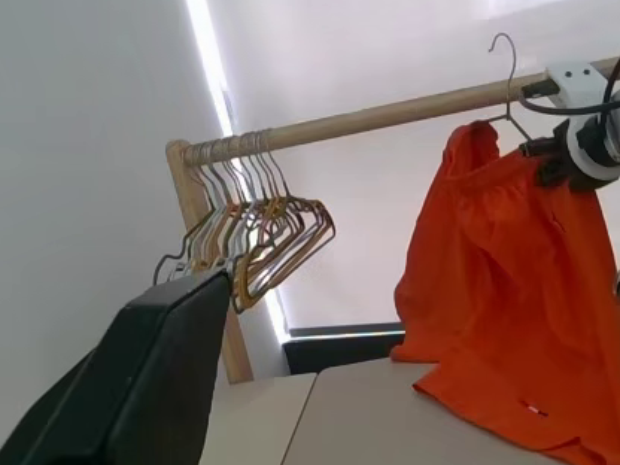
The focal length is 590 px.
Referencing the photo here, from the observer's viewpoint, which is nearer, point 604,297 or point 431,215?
point 604,297

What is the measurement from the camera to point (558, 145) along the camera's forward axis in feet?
1.666

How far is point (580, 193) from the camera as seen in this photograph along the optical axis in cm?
52.1

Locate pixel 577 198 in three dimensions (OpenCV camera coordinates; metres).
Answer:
(0.248, -0.032, 0.523)

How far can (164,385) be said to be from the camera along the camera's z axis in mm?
74

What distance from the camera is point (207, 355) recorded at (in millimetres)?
92

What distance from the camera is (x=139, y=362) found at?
71 mm

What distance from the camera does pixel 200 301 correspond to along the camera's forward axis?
0.295 feet

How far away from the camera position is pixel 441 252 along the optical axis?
69.8 cm

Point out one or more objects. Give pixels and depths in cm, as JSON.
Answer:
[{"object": "wooden rail", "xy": [385, 122], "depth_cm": 74.6}]

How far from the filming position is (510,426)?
20.49 inches

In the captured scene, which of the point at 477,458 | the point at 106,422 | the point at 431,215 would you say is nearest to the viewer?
the point at 106,422

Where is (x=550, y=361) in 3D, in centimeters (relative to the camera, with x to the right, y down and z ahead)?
(24.7, 13.3, 57.5)

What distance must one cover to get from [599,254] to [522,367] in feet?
0.481

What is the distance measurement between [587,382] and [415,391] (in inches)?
7.59

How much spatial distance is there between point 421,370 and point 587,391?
0.708ft

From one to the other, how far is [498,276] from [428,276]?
0.095 m

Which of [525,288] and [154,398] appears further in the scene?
[525,288]
